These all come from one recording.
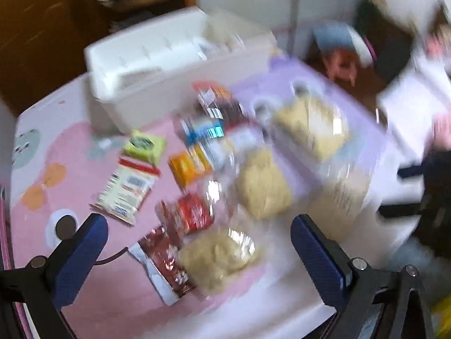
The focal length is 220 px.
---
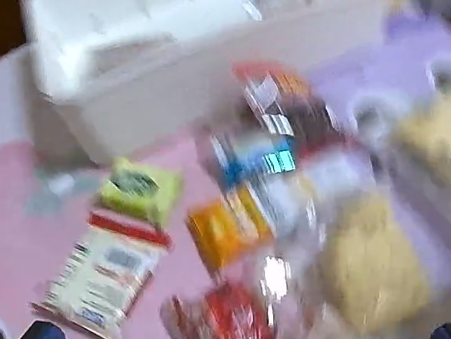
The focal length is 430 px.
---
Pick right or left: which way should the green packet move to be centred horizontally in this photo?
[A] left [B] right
[B] right
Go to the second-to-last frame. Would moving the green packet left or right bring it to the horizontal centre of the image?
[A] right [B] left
[A] right
